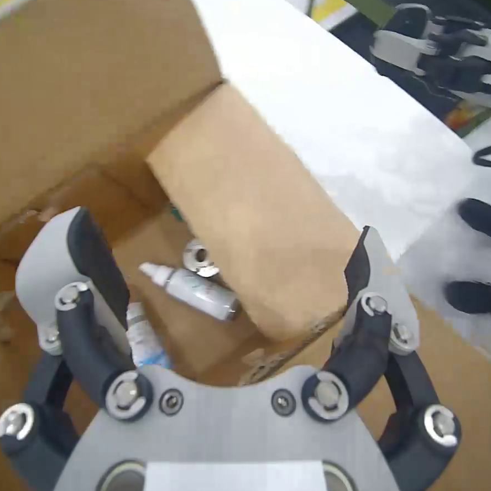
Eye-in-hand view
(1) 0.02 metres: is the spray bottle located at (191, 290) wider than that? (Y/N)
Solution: Y
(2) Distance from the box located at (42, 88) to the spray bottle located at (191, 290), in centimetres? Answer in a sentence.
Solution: The actual distance between the spray bottle located at (191, 290) and the box located at (42, 88) is close to 25.7 centimetres.
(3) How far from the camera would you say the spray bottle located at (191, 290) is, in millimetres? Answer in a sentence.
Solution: In this image, the depth of the spray bottle located at (191, 290) is roughly 332 millimetres.
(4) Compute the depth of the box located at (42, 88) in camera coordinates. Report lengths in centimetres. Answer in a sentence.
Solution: The box located at (42, 88) lies at roughly 21.1 centimetres from the camera.
